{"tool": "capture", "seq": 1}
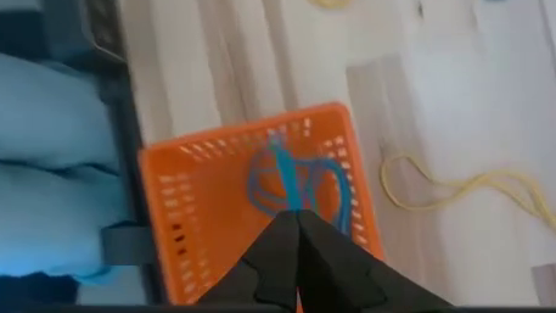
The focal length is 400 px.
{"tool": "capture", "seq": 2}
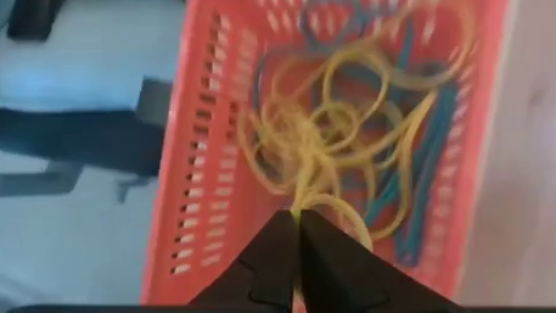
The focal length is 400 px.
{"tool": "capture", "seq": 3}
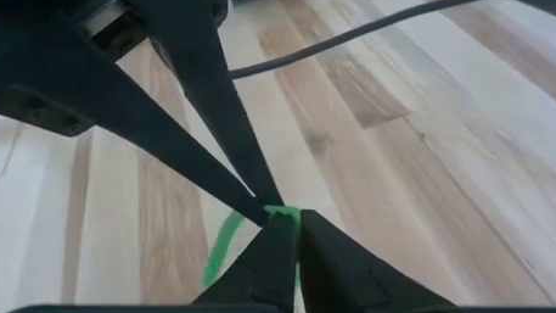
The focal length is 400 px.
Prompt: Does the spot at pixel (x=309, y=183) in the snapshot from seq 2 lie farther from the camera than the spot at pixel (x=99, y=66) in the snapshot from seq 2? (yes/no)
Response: no

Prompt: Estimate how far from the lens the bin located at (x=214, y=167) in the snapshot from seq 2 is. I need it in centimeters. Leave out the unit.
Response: 18.7

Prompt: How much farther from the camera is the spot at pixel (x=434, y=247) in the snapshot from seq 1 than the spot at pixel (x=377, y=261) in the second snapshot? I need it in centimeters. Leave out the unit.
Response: 18.2

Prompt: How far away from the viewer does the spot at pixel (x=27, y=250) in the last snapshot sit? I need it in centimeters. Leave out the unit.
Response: 27.8

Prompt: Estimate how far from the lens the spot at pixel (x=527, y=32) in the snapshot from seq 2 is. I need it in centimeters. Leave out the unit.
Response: 17.2

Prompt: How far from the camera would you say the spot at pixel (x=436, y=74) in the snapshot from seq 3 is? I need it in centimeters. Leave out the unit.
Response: 33.1

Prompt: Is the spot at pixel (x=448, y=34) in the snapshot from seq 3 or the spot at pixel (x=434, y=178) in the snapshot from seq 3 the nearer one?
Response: spot at pixel (x=434, y=178) in the snapshot from seq 3

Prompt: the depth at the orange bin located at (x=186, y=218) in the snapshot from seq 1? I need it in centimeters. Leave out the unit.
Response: 24.1

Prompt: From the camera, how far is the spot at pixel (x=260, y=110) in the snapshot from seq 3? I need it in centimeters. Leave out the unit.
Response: 33.9

